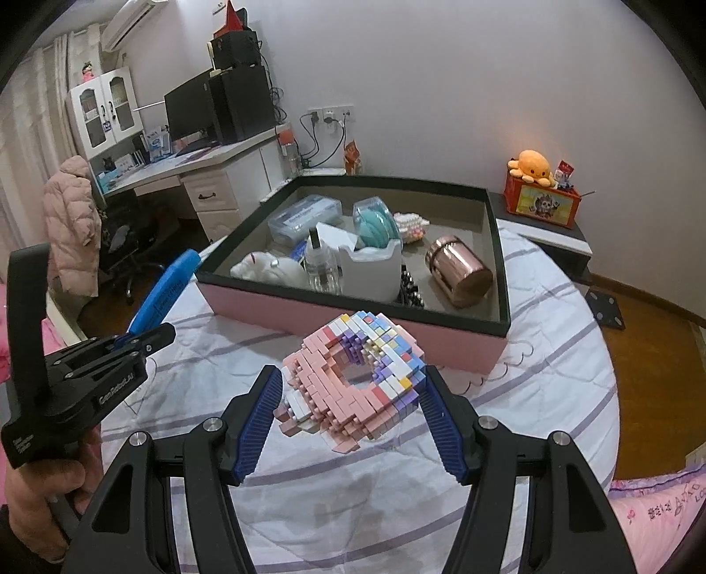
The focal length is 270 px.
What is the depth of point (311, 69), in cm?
94.6
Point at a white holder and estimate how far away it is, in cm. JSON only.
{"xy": [370, 274], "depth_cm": 22.8}
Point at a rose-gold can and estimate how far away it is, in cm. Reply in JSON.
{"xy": [459, 272], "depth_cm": 21.6}
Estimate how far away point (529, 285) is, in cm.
24.9
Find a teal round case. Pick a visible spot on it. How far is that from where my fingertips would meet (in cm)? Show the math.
Where the fingertips would meet: at (349, 378), depth ≈ 12.9 cm
Teal round case: at (373, 223), depth ≈ 27.7 cm
Forward = object depth - fingertip depth = 27.7 - 12.9 = 14.8 cm
Right of the fingertips ≈ 2.6 cm
Down from the fingertips ≈ -12.0 cm
Distance = √(forward² + right² + down²) = √(14.8² + 2.6² + (-12.0)²) = 19.2 cm
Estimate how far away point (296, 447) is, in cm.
17.2
